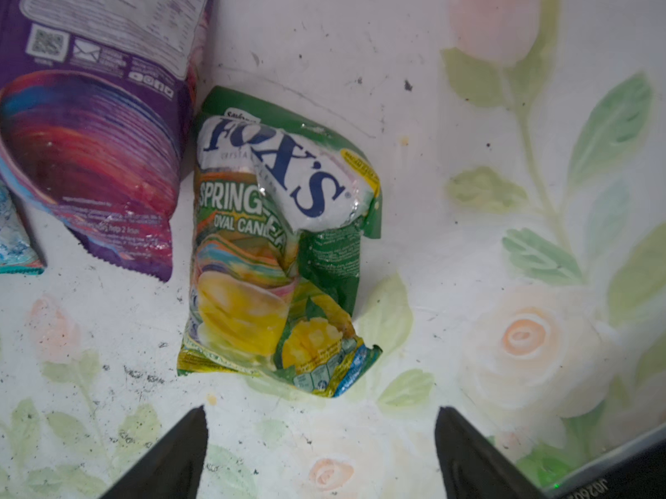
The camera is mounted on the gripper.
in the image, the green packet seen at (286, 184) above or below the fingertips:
Above
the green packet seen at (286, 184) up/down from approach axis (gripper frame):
6 centimeters up
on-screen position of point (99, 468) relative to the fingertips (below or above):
Below
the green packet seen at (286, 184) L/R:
Left
